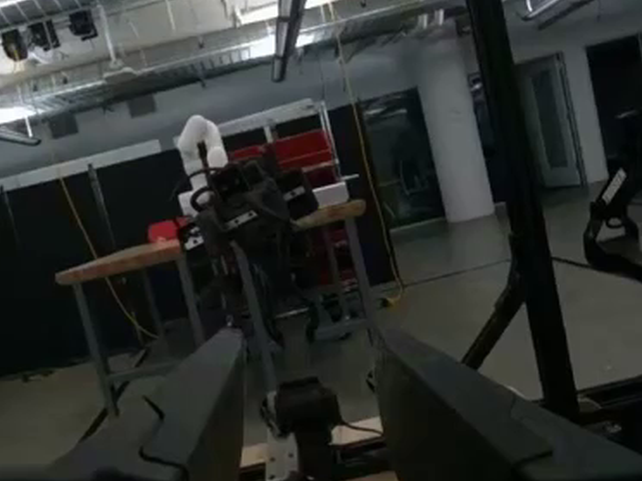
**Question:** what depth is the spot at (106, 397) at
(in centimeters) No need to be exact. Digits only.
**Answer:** 314

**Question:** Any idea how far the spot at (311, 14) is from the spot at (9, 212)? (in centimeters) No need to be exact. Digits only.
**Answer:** 320

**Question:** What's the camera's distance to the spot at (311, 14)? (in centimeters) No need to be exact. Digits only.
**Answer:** 487

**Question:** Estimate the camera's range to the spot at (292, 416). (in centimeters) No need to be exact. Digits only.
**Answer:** 78

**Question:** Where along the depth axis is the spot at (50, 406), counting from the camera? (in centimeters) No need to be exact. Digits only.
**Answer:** 388

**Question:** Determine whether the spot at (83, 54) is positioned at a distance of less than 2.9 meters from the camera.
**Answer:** nope

